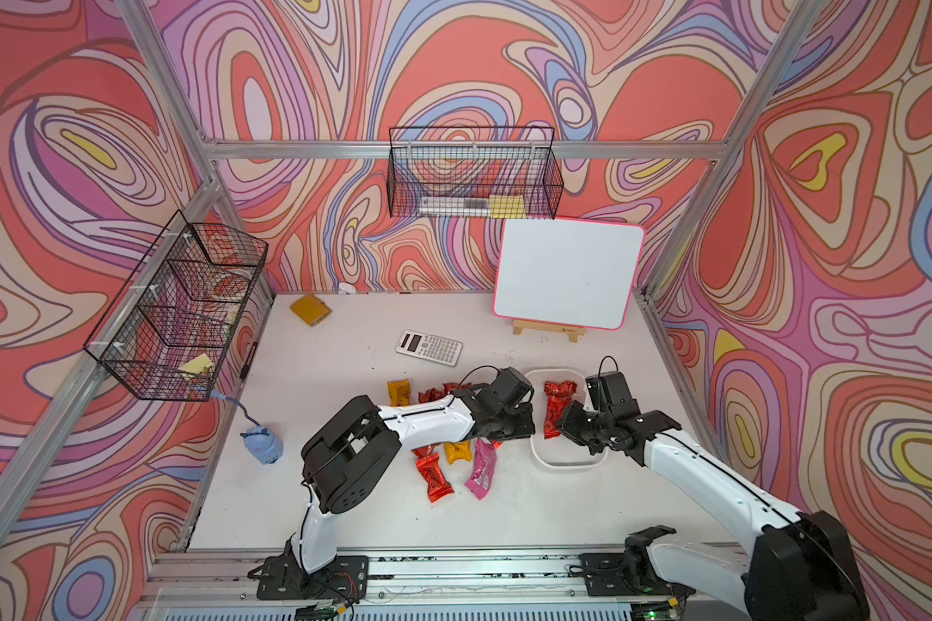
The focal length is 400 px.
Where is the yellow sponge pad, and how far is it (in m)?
(309, 308), 1.181 m
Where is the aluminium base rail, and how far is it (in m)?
(499, 594), 0.741 m
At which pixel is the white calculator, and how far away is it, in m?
(422, 346), 1.082 m
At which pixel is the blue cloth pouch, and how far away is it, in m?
(265, 446), 0.842 m
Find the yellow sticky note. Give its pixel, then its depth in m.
(202, 363), 0.727 m
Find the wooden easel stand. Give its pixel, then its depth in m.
(575, 333), 1.076 m
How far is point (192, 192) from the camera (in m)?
0.900
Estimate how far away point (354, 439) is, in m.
0.553
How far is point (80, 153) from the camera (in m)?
0.618
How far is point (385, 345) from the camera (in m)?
1.091
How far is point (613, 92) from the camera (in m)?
0.843
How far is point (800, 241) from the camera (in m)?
0.739
